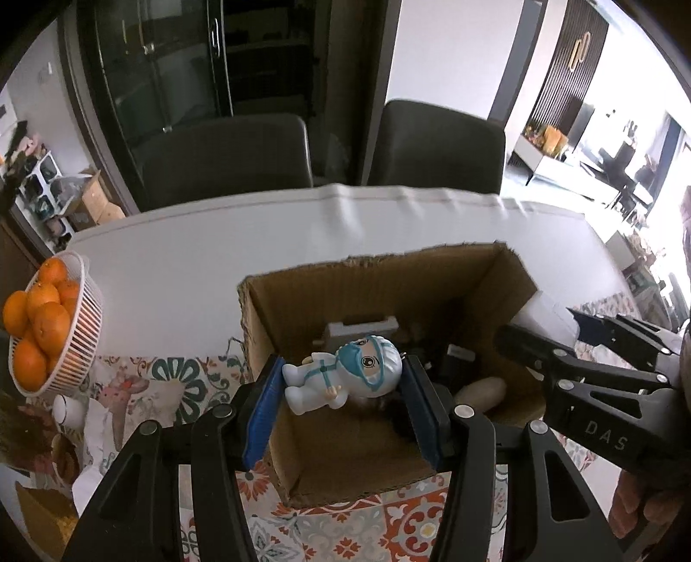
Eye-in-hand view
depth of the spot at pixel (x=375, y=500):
220mm
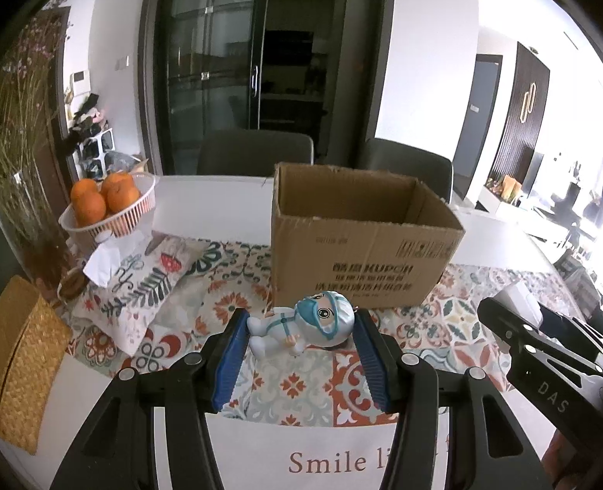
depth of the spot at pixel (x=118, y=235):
368mm
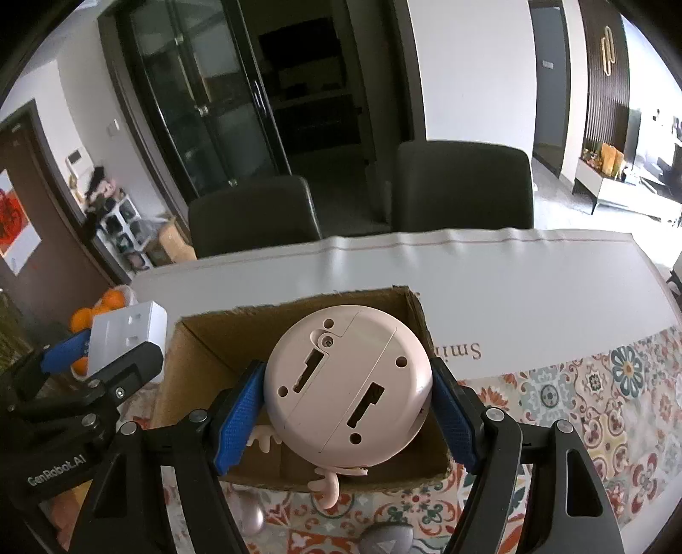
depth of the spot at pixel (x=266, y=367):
104mm
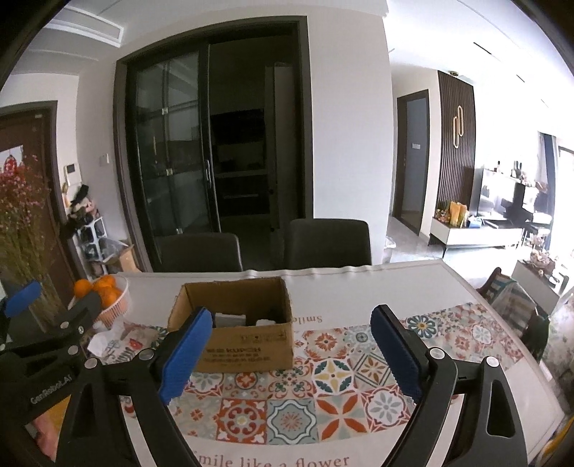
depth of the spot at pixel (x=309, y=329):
535mm
